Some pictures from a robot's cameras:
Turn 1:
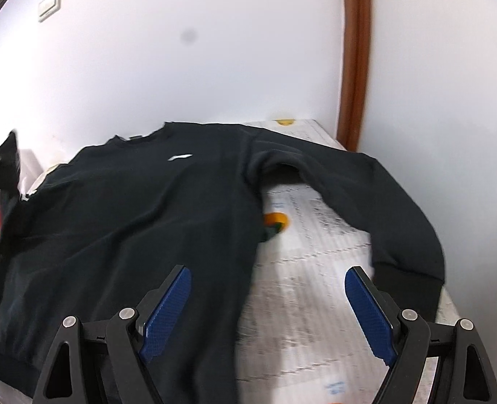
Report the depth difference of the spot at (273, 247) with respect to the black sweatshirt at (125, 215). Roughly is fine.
-50 millimetres
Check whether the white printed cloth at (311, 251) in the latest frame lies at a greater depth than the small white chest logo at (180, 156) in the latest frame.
no
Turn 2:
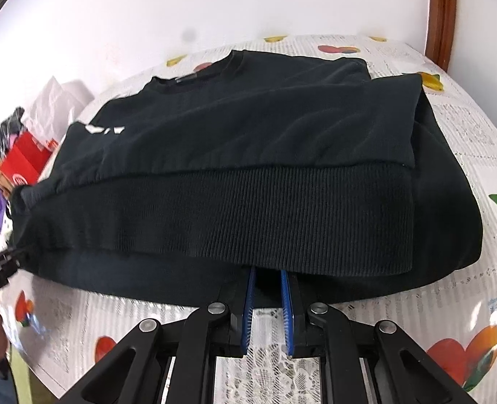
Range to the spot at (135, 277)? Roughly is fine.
133 millimetres
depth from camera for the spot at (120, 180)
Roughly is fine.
138 millimetres
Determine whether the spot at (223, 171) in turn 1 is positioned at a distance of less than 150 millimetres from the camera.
no
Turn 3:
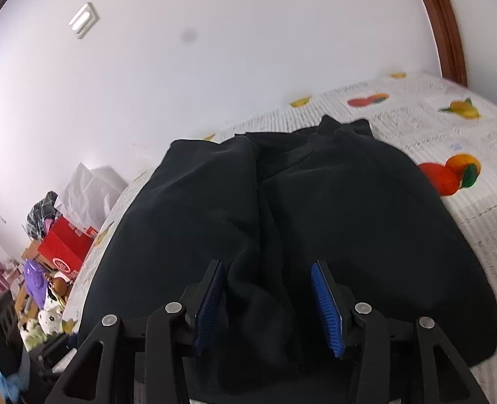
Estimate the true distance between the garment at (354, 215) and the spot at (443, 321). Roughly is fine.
99 millimetres
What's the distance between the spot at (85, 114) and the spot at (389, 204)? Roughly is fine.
760 millimetres
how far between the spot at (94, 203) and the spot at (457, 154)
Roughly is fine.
835 millimetres
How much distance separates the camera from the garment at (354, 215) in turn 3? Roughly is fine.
148 millimetres
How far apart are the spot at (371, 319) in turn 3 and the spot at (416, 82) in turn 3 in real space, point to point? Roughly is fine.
480 millimetres
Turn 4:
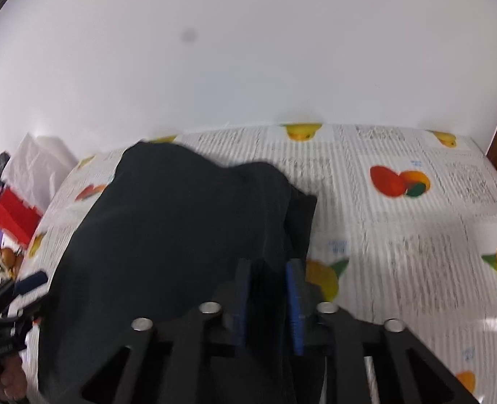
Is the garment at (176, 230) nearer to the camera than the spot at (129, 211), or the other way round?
the garment at (176, 230)
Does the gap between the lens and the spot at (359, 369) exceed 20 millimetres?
yes
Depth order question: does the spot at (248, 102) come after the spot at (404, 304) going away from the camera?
yes
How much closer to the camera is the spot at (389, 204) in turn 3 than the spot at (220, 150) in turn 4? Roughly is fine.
175 millimetres
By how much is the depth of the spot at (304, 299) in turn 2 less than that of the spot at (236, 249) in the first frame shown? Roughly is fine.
125 millimetres
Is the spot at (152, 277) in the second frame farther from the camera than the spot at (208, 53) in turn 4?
no
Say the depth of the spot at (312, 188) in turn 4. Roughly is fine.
233 millimetres
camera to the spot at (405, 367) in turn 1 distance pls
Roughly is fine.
36 millimetres
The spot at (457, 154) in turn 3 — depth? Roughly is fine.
156 millimetres
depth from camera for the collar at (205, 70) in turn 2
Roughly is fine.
321 millimetres
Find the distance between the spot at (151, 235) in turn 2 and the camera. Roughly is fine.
122 millimetres
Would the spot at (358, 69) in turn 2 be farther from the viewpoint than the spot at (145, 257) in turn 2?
yes
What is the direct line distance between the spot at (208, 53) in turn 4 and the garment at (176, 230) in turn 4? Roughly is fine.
254 millimetres
